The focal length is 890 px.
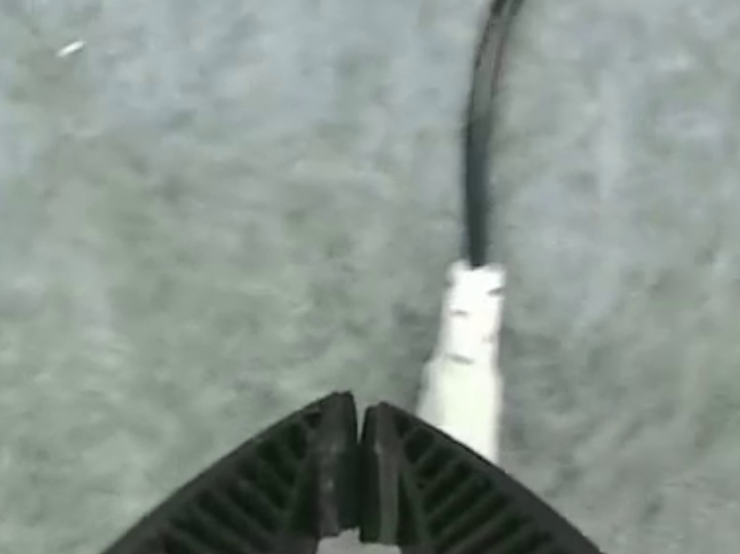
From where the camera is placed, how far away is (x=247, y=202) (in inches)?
5.43

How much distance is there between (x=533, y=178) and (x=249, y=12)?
5.1 cm

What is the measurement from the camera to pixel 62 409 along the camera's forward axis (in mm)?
146

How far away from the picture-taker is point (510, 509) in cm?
10.3

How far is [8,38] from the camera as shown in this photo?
0.125 m

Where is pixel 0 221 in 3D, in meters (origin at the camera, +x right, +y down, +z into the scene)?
(-0.053, -0.008, 0.134)

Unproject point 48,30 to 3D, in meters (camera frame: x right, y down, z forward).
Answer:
(-0.044, -0.034, 0.125)

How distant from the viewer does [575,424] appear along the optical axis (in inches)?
6.39

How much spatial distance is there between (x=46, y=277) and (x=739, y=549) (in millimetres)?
143

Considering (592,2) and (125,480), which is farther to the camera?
(125,480)

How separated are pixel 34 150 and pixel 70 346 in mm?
31

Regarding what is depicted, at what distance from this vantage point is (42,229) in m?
0.135

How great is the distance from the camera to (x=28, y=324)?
140 mm

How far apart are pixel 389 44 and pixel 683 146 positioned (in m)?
0.052

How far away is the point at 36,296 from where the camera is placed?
0.453 feet

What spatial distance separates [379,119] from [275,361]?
44mm

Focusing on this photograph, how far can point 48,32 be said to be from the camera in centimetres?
12.5

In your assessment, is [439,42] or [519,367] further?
[519,367]

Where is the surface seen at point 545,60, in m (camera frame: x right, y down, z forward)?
(0.027, -0.033, 0.135)
